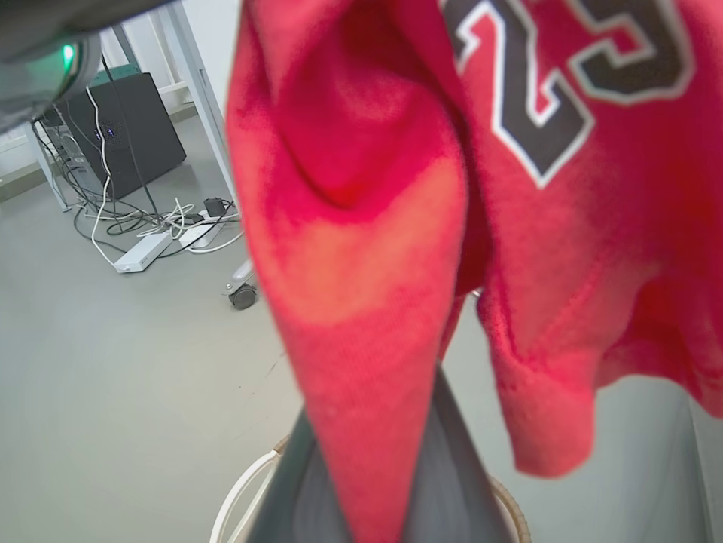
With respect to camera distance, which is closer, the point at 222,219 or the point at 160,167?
the point at 222,219

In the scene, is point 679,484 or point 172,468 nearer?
point 679,484

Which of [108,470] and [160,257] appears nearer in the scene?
[108,470]

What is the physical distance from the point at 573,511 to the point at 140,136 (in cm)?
216.3

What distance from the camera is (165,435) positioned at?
0.68 m

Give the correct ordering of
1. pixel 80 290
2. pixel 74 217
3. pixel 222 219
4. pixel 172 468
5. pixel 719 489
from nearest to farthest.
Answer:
pixel 719 489 < pixel 172 468 < pixel 80 290 < pixel 222 219 < pixel 74 217

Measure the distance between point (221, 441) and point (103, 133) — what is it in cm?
160.7

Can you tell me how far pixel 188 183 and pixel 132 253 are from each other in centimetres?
65.9

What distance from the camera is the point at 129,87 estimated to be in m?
1.75

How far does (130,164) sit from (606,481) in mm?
2080

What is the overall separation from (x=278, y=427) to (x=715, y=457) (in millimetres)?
597

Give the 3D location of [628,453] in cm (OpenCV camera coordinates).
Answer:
(38.9, 26.6, 50.1)

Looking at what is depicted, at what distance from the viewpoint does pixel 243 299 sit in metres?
0.93

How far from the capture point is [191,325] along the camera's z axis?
92.2 cm

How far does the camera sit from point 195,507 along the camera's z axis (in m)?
0.57

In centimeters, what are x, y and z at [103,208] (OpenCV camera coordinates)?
(-115.3, -28.2, 167.6)

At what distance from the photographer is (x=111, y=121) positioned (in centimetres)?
166.5

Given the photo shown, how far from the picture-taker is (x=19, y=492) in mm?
635

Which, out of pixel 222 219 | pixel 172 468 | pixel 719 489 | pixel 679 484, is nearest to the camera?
pixel 719 489

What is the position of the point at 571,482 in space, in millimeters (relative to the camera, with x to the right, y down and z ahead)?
(295, 296, 490)

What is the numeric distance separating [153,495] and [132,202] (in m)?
1.44

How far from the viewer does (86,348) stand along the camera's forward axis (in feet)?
3.04

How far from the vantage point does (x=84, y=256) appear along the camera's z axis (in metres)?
1.35
